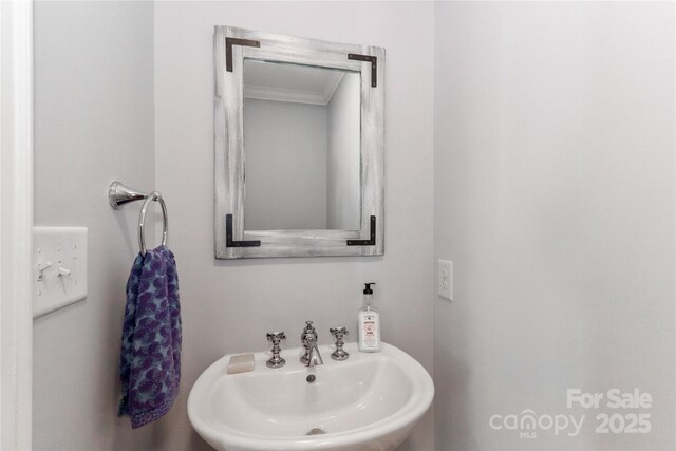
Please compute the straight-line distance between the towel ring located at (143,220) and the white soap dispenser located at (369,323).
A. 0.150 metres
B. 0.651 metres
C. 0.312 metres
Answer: B.
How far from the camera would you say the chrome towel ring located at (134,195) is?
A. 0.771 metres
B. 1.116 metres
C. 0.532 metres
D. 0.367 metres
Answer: A.
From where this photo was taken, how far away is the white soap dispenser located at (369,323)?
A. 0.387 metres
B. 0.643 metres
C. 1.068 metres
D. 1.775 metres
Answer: C.
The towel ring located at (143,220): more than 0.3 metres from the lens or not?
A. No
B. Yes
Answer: B.
